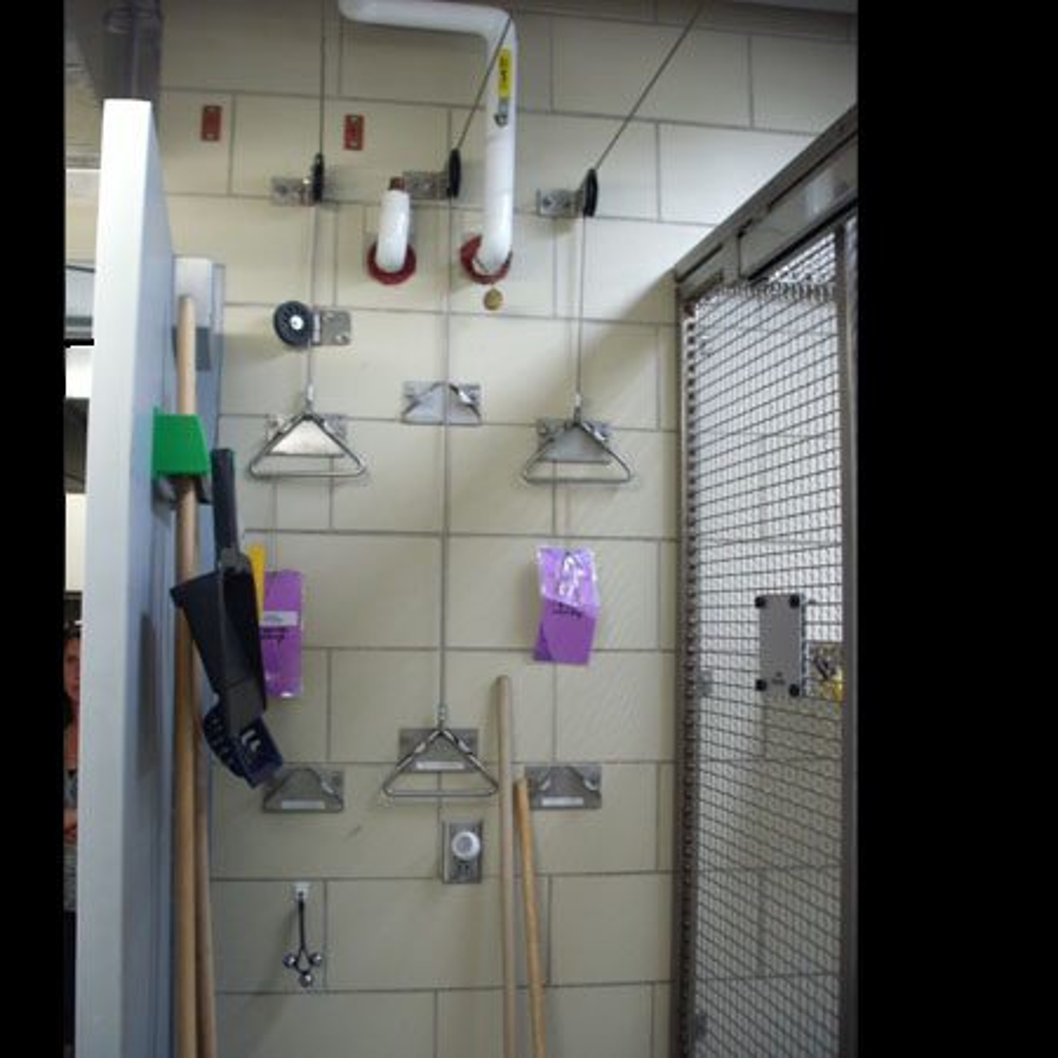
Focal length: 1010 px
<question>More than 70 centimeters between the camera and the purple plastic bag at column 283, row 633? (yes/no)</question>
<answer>yes</answer>
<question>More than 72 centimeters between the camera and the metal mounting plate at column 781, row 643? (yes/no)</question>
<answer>yes</answer>
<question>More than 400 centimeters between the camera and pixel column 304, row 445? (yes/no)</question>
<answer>no</answer>
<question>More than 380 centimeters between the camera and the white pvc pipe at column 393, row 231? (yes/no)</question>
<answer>no</answer>
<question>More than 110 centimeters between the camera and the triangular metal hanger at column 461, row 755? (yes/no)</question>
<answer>yes</answer>
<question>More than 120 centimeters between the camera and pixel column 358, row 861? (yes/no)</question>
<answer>yes</answer>
